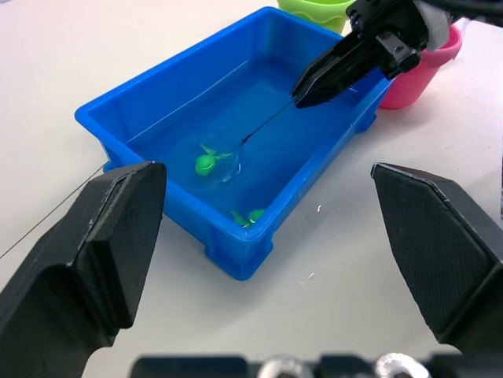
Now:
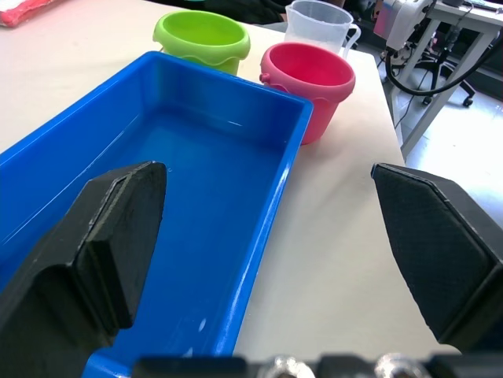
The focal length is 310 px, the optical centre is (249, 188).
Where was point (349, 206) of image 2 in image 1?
hidden
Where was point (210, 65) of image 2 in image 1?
[316, 22]
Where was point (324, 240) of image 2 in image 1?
hidden
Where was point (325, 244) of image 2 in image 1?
hidden
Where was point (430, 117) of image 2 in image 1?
out of view
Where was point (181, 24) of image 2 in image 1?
out of view
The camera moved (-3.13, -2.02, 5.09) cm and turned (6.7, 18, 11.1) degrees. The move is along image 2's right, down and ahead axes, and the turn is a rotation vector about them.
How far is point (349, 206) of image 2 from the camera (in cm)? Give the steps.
Match in image 1: hidden, so can't triangulate
Depth ≈ 31.3 cm
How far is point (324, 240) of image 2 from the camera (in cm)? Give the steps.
Match in image 1: hidden, so can't triangulate
Depth ≈ 27.4 cm
